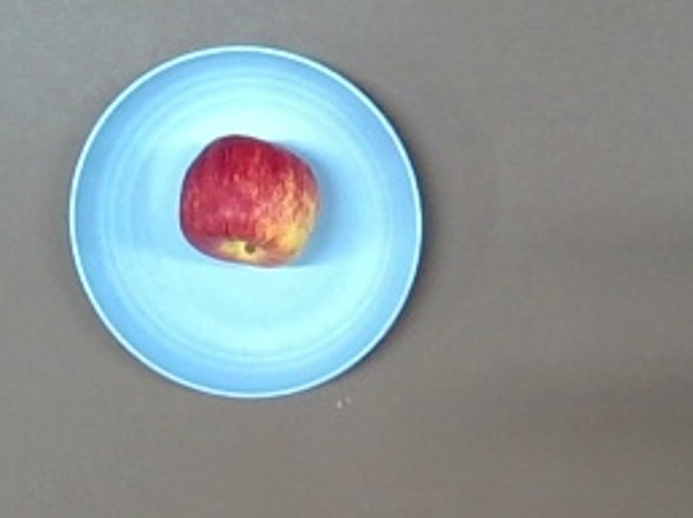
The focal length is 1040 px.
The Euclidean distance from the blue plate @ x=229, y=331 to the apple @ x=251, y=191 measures 115 millimetres.
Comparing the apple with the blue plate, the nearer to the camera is the apple.
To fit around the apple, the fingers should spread 69 millimetres.
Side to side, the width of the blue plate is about 198 millimetres.
